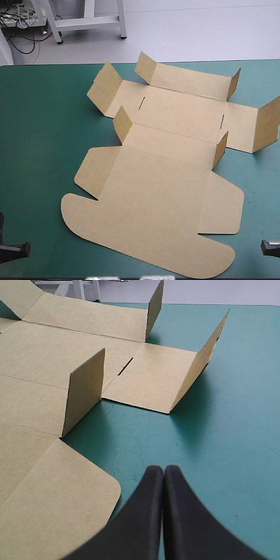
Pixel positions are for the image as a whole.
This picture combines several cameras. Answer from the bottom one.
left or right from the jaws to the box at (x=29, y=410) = Left
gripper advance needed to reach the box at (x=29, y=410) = 268 mm
